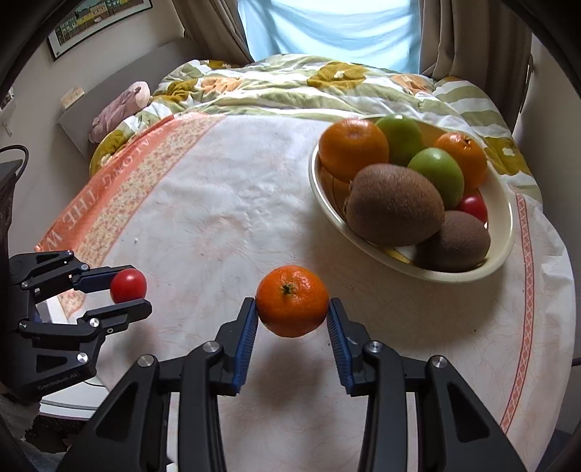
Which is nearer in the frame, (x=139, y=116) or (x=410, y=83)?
(x=410, y=83)

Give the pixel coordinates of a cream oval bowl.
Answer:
(504, 254)

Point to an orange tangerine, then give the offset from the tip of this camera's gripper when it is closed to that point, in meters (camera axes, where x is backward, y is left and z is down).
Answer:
[292,305], offset (0.030, 0.000, -0.011)

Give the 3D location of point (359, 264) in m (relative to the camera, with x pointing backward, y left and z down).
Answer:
(-0.159, -0.051, 0.012)

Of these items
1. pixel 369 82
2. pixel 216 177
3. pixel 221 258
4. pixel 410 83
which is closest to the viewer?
pixel 221 258

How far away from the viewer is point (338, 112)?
552mm

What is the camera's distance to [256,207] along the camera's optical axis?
0.201 m

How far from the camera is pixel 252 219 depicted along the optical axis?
0.195 metres

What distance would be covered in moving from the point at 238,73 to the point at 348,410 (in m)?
1.333

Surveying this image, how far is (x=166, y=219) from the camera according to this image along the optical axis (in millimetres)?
215

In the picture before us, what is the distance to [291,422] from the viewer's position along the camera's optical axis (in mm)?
111

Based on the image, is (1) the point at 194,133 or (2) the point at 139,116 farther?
(2) the point at 139,116

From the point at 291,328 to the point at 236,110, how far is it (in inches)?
33.23

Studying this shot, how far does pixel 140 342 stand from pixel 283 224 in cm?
16.6

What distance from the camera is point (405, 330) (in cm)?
13.0

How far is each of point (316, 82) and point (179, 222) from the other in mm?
816

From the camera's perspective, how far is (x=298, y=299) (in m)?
0.100

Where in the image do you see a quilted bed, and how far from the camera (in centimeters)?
(309, 86), 69.8 centimeters

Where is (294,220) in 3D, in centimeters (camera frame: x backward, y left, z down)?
(-18.7, -0.3, -2.4)

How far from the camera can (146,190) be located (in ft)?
0.827
